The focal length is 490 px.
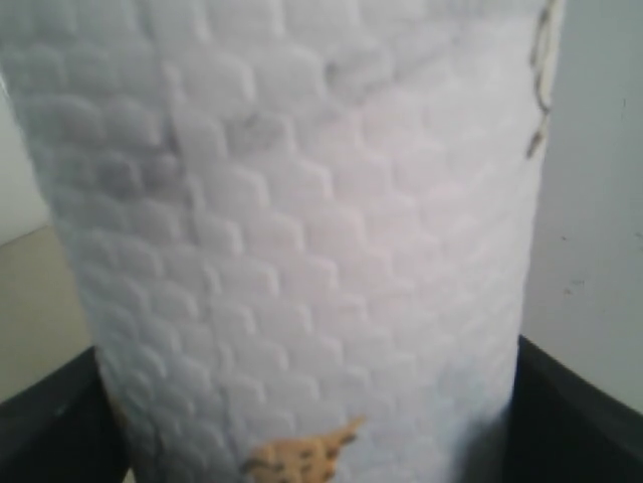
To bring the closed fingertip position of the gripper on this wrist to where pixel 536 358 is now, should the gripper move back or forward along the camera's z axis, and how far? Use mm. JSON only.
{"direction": "back", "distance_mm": 39}

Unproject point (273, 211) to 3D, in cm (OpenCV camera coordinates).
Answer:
(-0.5, -0.1, 5.4)

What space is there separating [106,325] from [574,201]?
0.884 ft

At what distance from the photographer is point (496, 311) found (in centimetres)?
6.9

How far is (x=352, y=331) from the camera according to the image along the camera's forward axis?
0.06m

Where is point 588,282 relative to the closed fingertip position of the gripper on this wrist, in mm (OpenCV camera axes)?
(156, 3, 169)

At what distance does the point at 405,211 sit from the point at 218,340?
0.03 metres

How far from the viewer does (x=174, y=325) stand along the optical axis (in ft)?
0.20

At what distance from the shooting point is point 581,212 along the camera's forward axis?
27.5 cm

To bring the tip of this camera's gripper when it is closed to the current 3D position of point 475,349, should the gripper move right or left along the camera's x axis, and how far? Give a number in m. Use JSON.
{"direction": "right", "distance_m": 0.022}

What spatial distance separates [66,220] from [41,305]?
1.962 feet

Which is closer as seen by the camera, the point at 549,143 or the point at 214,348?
the point at 214,348

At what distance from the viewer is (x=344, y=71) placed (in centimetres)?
4.9

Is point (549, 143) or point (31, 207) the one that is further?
point (31, 207)

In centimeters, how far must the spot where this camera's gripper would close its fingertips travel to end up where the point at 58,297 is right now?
56.0

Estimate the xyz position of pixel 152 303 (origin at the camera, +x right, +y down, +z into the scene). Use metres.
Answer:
(-0.020, 0.010, 0.060)

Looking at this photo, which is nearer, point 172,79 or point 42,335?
point 172,79

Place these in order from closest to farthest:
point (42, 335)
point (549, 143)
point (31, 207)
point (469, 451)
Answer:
point (469, 451) → point (549, 143) → point (42, 335) → point (31, 207)

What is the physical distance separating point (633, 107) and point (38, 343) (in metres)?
0.55

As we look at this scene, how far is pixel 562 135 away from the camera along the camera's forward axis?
0.867ft

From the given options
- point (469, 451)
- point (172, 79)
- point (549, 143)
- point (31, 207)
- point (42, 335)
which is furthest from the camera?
point (31, 207)

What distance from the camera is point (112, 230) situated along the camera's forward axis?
0.190 feet

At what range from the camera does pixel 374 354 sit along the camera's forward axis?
62mm

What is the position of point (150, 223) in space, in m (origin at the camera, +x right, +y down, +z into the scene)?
(-0.019, 0.000, 0.056)

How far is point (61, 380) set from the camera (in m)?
0.07
